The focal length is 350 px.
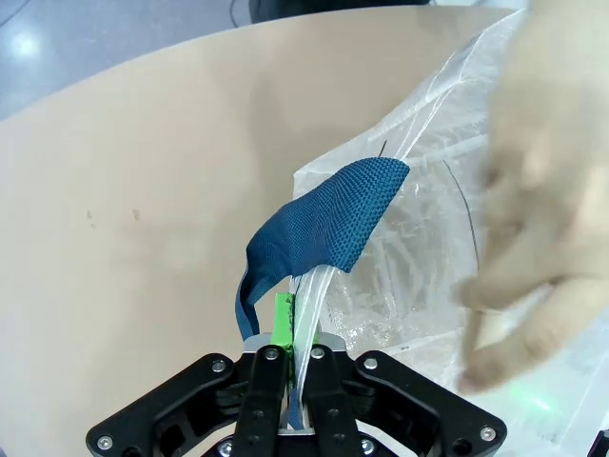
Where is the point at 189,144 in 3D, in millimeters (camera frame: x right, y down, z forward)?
(-129, -111, 394)

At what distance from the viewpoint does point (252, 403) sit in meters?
0.09

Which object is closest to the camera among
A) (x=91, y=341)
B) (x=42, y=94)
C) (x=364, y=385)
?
(x=364, y=385)

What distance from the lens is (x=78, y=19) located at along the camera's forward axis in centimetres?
110.2

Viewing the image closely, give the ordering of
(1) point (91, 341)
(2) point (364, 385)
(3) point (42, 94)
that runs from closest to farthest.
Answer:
1. (2) point (364, 385)
2. (1) point (91, 341)
3. (3) point (42, 94)

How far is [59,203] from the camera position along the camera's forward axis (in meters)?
0.35

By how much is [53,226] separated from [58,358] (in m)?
0.16

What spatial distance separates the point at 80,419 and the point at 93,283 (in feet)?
0.58

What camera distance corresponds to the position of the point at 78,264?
35.1cm

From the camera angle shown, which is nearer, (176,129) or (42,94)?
(176,129)

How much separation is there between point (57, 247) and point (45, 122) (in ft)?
0.55

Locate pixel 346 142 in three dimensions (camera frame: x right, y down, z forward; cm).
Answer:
(6.4, -11.9, 42.6)

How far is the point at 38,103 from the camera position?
1.144 feet

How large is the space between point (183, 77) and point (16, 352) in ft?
1.37

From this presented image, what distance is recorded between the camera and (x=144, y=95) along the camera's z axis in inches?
15.18

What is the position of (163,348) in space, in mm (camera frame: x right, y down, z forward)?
(-154, 131, 365)

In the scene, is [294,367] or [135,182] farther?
[135,182]

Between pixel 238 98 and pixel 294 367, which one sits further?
pixel 238 98

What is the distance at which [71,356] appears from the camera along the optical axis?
0.34 m

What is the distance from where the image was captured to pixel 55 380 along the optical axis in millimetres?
325

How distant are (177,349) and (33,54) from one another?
1.54 m

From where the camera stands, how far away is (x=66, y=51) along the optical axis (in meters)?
1.09

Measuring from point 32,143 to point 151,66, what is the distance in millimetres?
189
